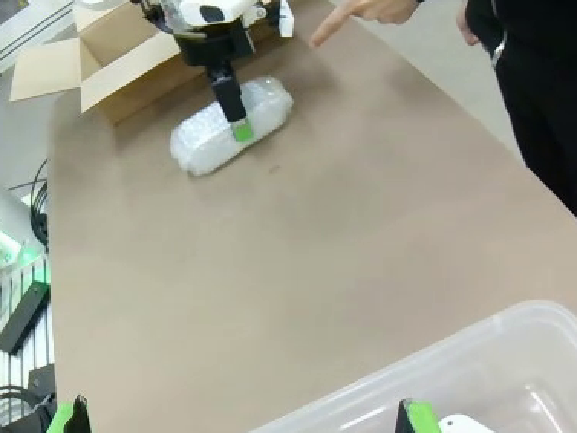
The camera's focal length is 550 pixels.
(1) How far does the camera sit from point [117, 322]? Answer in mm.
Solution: 639 mm
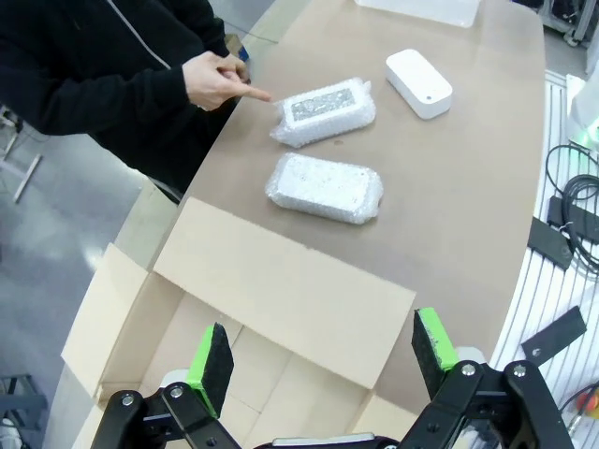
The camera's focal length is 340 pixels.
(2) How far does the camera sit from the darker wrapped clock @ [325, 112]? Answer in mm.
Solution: 545 mm
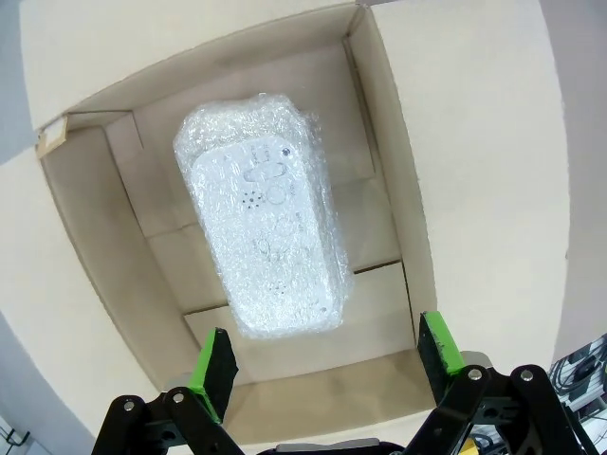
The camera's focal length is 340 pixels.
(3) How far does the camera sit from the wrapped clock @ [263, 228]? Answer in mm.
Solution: 209 mm
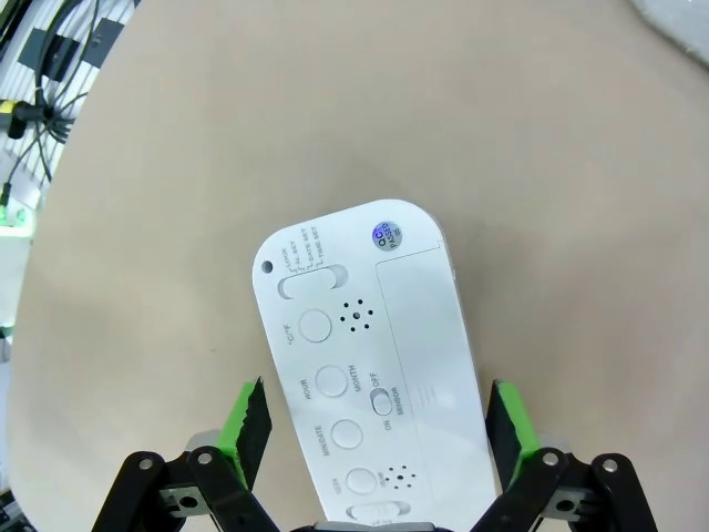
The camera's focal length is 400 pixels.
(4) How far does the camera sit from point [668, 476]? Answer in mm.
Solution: 152 mm
